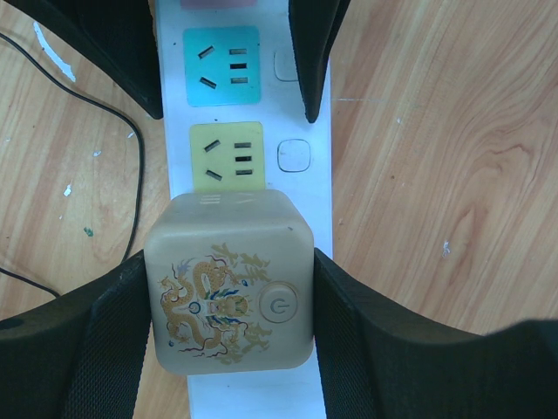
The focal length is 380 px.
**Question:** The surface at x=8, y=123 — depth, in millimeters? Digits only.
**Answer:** 186

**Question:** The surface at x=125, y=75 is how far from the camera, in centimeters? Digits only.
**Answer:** 15.0

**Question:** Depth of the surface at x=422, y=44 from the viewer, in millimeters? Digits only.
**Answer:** 207

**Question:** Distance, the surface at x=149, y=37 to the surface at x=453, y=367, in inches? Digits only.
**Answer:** 6.8

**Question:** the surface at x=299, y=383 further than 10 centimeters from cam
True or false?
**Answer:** True.

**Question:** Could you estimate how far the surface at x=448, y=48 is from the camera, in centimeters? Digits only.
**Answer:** 20.9

